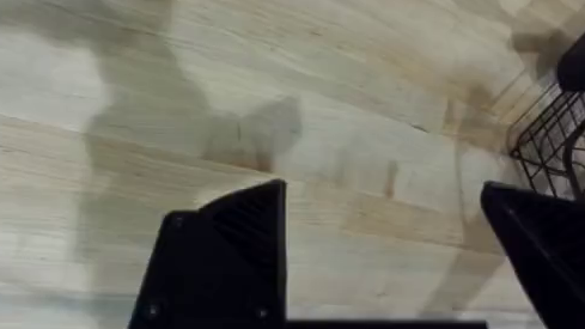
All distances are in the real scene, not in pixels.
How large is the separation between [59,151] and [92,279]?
11.7cm

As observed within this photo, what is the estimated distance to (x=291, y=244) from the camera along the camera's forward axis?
0.47 metres

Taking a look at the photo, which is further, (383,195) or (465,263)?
(465,263)

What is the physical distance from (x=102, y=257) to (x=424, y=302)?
411 mm

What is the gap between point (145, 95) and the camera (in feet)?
1.23

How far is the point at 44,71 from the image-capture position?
1.107 ft

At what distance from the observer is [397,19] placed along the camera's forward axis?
480 mm

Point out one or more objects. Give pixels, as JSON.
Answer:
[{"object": "rack", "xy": [577, 153]}]

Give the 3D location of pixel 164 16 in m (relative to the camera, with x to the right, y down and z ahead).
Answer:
(-0.109, -0.126, 0.370)

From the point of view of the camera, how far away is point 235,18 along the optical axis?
1.307 feet

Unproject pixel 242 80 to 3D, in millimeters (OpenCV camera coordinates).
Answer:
(-48, -79, 412)

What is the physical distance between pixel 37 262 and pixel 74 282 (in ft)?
0.12

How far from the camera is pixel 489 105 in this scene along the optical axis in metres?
0.57

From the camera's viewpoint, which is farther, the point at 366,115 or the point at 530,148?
the point at 530,148

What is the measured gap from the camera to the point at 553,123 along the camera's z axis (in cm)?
63.1

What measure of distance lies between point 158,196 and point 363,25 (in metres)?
0.27

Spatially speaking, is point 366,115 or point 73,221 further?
point 366,115

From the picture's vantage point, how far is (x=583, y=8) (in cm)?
62.1
